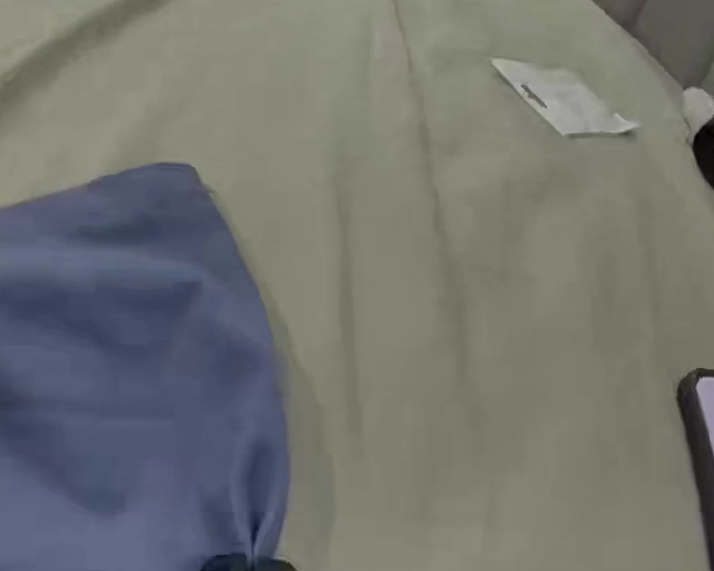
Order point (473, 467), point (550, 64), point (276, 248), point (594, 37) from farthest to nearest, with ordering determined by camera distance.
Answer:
point (594, 37)
point (550, 64)
point (276, 248)
point (473, 467)

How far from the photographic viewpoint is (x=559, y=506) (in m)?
0.151

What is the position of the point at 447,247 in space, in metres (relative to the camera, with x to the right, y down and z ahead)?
(0.037, -0.016, 0.206)

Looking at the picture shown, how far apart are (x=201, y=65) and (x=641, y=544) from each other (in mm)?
289

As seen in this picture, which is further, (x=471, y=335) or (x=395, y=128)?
(x=395, y=128)

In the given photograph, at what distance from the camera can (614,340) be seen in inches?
8.12

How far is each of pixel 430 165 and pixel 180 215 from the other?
0.128m

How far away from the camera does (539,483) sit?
0.154 meters

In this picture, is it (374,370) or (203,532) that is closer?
(203,532)

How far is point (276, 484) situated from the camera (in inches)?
4.49

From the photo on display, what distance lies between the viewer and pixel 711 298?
257mm

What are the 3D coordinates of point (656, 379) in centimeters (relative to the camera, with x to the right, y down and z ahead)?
(13.4, 3.7, 20.2)

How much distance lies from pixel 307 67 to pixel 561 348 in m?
0.193

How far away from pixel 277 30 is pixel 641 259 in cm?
24.6

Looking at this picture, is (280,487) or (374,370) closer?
(280,487)

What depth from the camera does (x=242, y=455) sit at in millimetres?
114

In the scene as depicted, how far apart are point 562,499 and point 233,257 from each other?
0.437 ft

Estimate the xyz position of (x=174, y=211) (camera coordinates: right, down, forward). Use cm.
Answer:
(-5.8, -2.5, 15.7)

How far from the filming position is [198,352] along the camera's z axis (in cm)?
12.9

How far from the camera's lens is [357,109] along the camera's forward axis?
0.253 meters

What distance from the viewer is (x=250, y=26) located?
0.287m

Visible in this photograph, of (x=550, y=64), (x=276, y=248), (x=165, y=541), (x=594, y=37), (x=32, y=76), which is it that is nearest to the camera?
(x=165, y=541)
